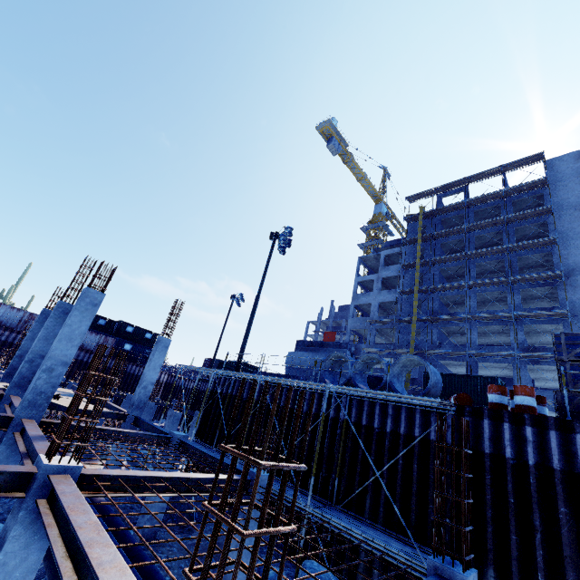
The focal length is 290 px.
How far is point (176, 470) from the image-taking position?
1120cm

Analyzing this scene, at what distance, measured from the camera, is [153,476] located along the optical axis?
615 cm

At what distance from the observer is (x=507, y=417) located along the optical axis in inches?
334

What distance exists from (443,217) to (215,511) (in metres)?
45.7

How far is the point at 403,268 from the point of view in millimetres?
40594

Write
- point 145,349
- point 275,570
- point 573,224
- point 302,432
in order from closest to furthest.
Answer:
point 275,570, point 302,432, point 573,224, point 145,349

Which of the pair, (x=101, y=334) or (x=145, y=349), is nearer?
(x=101, y=334)

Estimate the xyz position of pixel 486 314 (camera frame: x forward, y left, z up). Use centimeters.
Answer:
(3012, -2038, -249)

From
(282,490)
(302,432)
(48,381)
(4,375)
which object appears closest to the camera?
(282,490)

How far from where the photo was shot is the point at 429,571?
4.86m

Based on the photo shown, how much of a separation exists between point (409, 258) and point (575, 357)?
34.2 meters

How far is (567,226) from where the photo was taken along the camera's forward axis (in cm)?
3023

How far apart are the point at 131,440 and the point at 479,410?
466 inches

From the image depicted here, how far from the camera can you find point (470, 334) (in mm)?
31578

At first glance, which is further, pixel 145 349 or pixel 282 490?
pixel 145 349

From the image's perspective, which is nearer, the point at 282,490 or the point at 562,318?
the point at 282,490

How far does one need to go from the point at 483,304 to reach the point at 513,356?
32.0 ft

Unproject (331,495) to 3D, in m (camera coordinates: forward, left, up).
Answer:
(10.80, -1.54, -7.65)

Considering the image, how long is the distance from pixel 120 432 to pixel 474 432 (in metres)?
11.7

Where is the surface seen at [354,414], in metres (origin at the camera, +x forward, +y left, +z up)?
(11.57, -2.59, -4.97)

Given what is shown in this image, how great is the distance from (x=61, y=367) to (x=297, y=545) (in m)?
10.5

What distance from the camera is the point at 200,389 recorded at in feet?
110

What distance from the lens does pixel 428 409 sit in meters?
9.80
